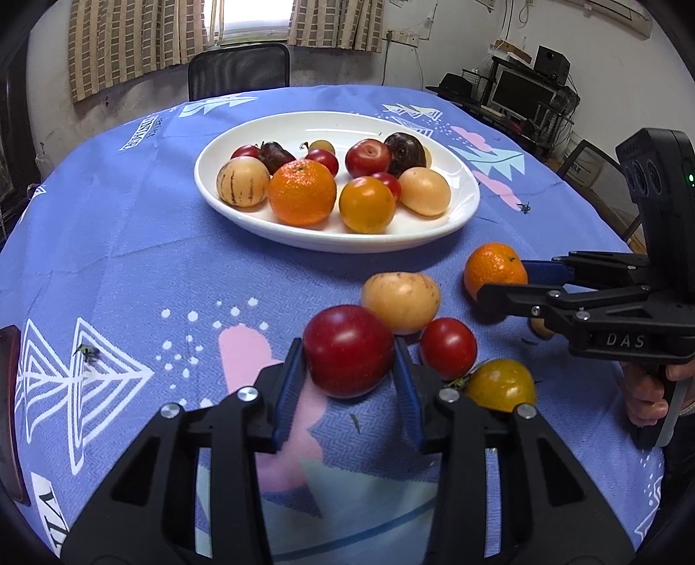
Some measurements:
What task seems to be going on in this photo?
Picking up fruit with grippers

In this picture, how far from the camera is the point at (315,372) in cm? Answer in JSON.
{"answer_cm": 10}

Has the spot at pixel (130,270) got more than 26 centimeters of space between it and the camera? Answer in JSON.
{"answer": false}

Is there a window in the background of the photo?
Yes, there is a window in the background.

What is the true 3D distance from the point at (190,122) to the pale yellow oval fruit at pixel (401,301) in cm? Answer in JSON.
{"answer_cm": 45}

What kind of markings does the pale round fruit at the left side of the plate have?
It has dark stripes running over its pale skin.

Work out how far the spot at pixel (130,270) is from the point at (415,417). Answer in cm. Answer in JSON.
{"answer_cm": 20}

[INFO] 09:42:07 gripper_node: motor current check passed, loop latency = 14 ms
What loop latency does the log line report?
The log line reports a loop latency of 14 ms.

